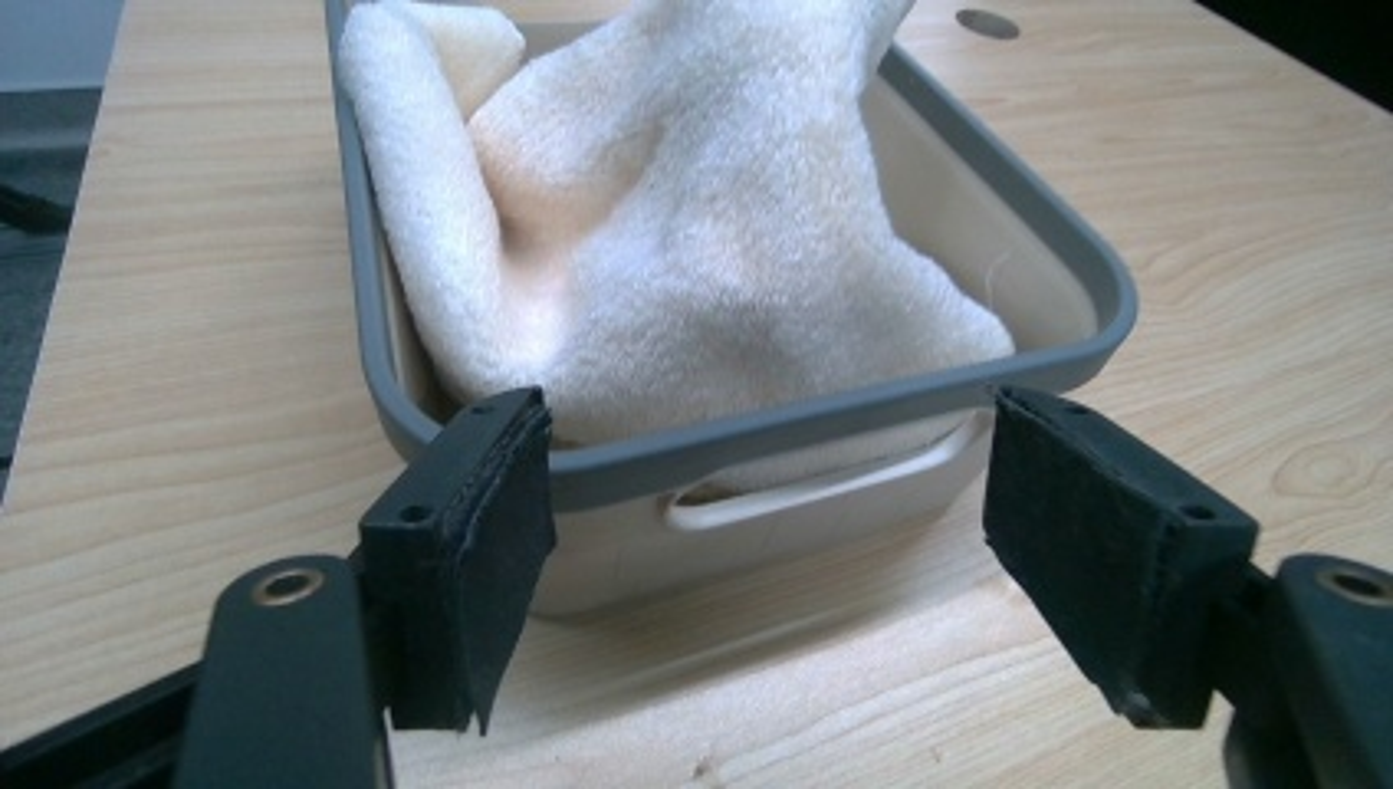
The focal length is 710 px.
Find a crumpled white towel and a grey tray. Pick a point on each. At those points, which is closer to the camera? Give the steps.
Crumpled white towel: at (691, 212), depth ≈ 15.0 cm
Grey tray: at (1052, 248), depth ≈ 21.1 cm
Comparison: 15.0 < 21.1
Closer to the camera: crumpled white towel
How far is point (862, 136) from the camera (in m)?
0.145
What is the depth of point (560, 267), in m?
0.187
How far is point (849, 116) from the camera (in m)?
0.144
